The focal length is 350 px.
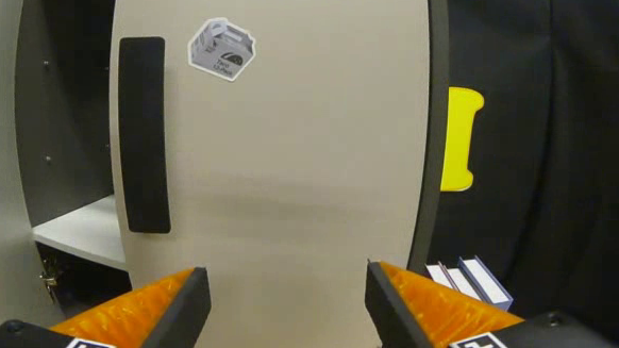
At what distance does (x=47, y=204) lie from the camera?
0.393 m

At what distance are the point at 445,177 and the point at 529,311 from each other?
651 mm

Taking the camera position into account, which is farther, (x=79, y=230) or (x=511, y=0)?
(x=511, y=0)

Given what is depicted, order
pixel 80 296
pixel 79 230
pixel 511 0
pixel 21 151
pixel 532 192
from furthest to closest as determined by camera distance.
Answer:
1. pixel 532 192
2. pixel 511 0
3. pixel 80 296
4. pixel 79 230
5. pixel 21 151

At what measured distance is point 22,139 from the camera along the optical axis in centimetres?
33.0

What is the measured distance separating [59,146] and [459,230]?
1.003 m

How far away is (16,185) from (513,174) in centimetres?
112.6

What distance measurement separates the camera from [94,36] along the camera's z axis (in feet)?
1.440

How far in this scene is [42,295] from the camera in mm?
363

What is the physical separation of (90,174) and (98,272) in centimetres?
21.6

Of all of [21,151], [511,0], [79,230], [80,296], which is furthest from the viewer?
[511,0]

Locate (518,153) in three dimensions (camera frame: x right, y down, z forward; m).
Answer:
(0.611, -0.039, 0.856)

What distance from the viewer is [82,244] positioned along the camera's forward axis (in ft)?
1.208

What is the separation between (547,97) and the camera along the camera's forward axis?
0.798m

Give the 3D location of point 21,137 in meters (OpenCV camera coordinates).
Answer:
(-0.379, -0.034, 0.328)

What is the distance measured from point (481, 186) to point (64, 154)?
990 millimetres

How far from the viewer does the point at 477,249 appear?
3.126 feet

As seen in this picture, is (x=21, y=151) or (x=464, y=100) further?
(x=464, y=100)

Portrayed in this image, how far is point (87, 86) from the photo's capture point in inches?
17.91

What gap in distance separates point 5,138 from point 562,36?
127.3 centimetres

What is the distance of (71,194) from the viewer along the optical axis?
0.451m

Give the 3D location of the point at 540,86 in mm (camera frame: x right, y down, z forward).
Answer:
(683, -248, 790)

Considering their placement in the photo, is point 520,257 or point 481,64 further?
point 520,257
